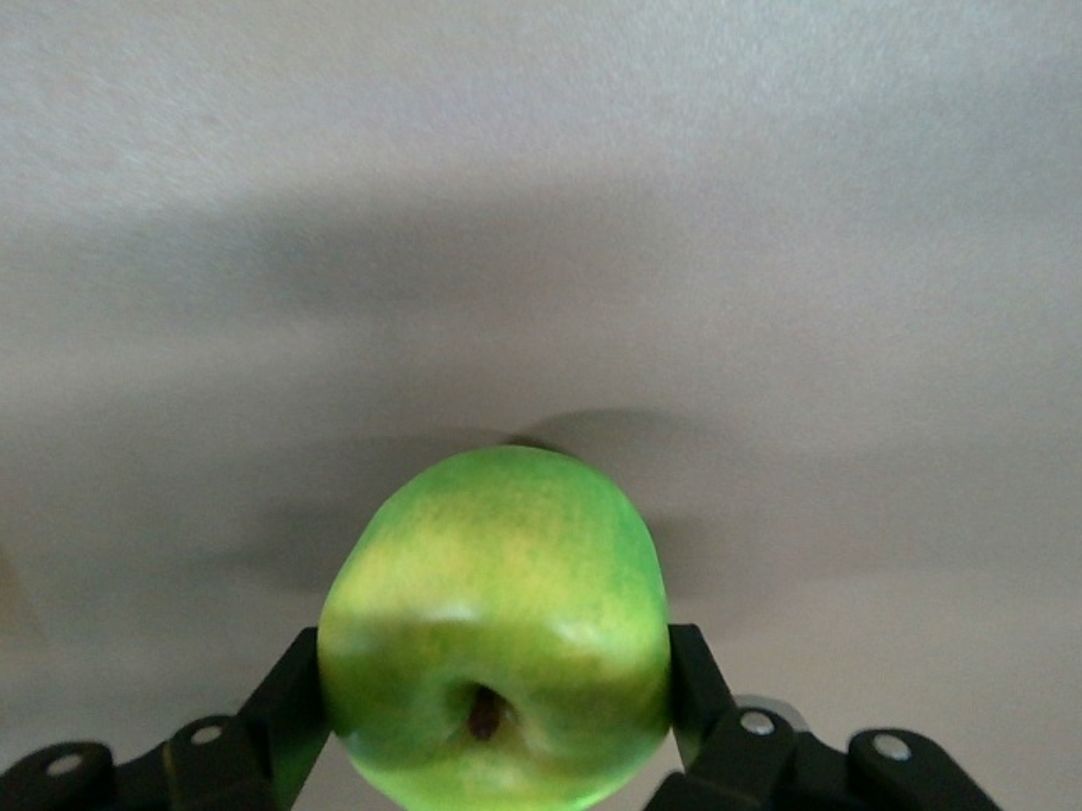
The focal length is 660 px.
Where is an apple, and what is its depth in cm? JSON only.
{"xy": [494, 620], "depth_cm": 12.2}
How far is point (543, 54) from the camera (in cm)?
14.7
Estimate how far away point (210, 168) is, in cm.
16.1
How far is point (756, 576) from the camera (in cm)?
19.7
